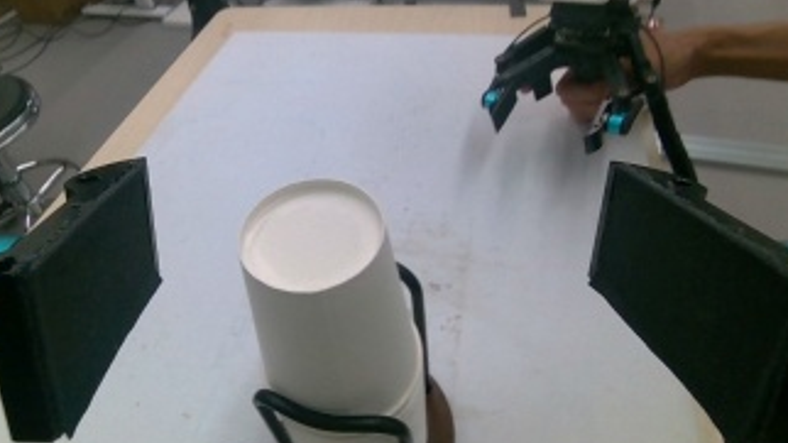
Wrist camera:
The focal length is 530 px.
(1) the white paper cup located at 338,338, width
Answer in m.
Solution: Something like 0.056 m.
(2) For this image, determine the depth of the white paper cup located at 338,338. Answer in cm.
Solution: Close to 18.9 cm.
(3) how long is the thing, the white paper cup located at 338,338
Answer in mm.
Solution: 94 mm or so.
